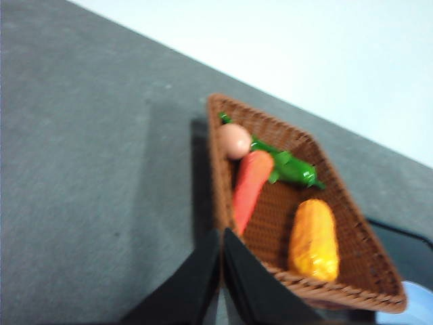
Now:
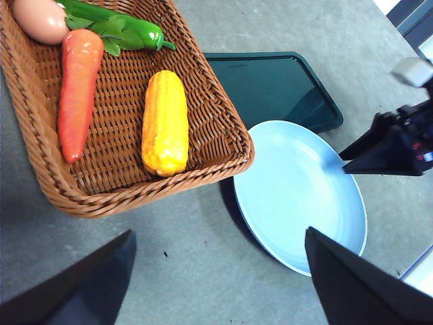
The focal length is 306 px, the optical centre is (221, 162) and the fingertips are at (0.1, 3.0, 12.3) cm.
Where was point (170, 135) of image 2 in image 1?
[324, 246]
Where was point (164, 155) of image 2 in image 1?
[317, 261]
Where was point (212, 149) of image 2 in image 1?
[356, 282]
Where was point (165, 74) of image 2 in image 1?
[317, 201]
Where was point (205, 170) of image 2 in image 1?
[358, 291]
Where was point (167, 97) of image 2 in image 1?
[320, 217]
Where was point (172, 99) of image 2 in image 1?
[325, 220]
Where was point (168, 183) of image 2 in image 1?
[324, 285]
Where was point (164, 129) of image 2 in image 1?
[319, 239]
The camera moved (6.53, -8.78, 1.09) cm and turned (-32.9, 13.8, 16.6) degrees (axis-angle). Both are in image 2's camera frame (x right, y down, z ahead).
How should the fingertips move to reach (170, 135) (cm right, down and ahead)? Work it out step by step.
Match in image 1: (324, 246)
Lens distortion: small
Corrected for the turn = (324, 246) rotated by (32.9, -13.8, -16.6) degrees = (241, 45)
Shift in y = 45 - 135 = -90 px
Pixels from centre = 45 - 162 = -117 px
Depth = (focal length * move down - pixels from centre * move ahead) / shift = (306 * (-8.78) - (-117) * 1.09) / (-90) = (-2686.68 - (-127.53)) / (-90) = -2559.15 / (-90) = 28.4 cm
Right of the camera = (x - centre x) * depth / focal length = (170 - 221) * 28.4 / 306 = -4.7 cm
Down from the camera = (y - centre y) * depth / focal length = (135 - 162) * 28.4 / 306 = -2.5 cm
Offset = (right, down, depth) - fingertips = (-4.7, -2.5, 28.4) - (0.1, 3.0, 12.3) = (-4.8, -5.5, 16.1) cm
Between the fingers? no
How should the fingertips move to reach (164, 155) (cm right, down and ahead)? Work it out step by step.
Match in image 1: (317, 261)
Lens distortion: small
Corrected for the turn = (317, 261) rotated by (32.9, -13.8, -16.6) degrees = (237, 61)
Shift in y = 61 - 155 = -94 px
Pixels from centre = 61 - 162 = -101 px
Depth = (focal length * move down - pixels from centre * move ahead) / shift = (306 * (-8.78) - (-101) * 1.09) / (-94) = (-2686.68 - (-110.09)) / (-94) = -2576.59 / (-94) = 27.4 cm
Right of the camera = (x - centre x) * depth / focal length = (164 - 221) * 27.4 / 306 = -5.1 cm
Down from the camera = (y - centre y) * depth / focal length = (155 - 162) * 27.4 / 306 = -0.6 cm
Offset = (right, down, depth) - fingertips = (-5.1, -0.6, 27.4) - (0.1, 3.0, 12.3) = (-5.2, -3.6, 15.1) cm
Between the fingers? no
